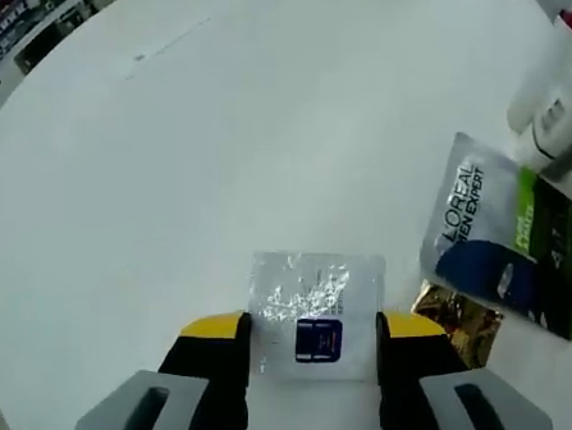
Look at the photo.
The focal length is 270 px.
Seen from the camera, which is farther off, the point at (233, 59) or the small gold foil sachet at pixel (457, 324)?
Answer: Farther: the point at (233, 59)
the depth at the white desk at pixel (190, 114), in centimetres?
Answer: 21.0 centimetres, roughly.
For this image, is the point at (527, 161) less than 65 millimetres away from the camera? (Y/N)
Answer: N
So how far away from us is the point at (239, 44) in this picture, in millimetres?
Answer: I'd estimate 252 millimetres.
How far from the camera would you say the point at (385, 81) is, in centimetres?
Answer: Roughly 20.6 centimetres from the viewpoint.
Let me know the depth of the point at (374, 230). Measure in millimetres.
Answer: 155 millimetres, roughly.
